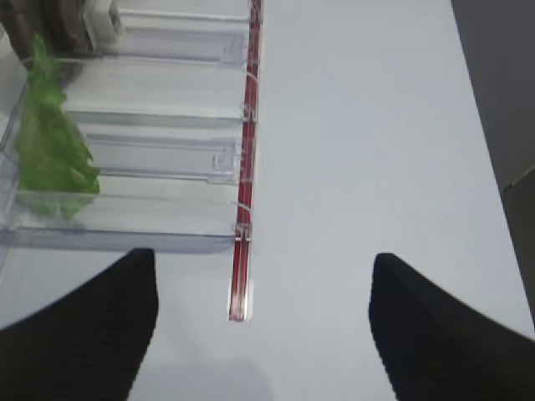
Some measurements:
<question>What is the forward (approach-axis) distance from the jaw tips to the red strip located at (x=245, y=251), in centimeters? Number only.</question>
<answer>15.1</answer>
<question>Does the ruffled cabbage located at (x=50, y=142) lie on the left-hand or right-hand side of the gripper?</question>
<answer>left</answer>
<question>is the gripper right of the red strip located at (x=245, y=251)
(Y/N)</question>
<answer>Y</answer>
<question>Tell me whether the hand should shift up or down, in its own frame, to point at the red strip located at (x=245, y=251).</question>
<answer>down</answer>
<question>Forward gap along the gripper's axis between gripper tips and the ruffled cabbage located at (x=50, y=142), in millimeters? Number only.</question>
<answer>132</answer>
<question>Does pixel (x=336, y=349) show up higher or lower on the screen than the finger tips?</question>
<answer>lower</answer>
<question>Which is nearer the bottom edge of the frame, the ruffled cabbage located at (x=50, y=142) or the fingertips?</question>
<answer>the fingertips</answer>
